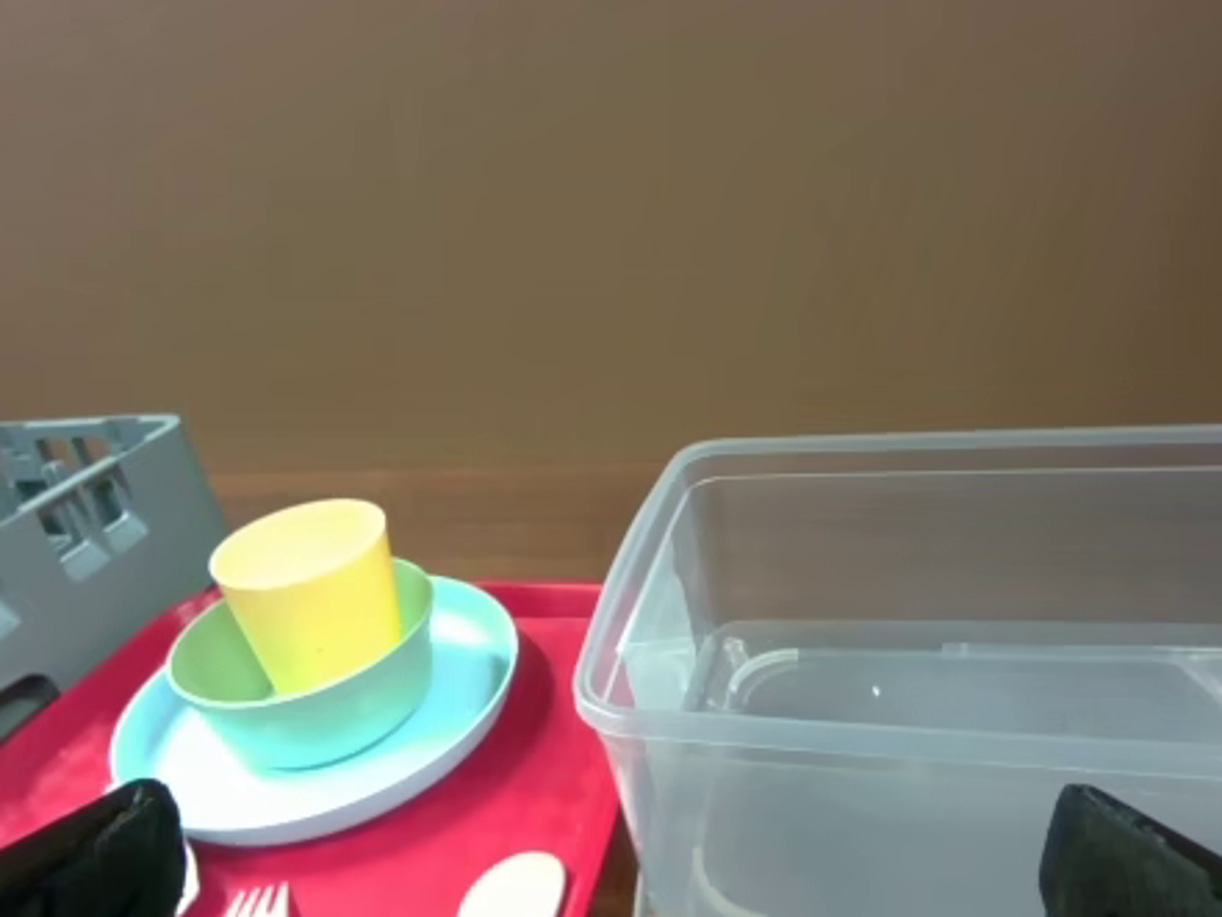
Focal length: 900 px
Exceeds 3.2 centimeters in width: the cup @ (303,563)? yes
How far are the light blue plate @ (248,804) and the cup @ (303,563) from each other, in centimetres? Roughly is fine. 10
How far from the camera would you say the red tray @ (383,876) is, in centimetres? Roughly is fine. 33
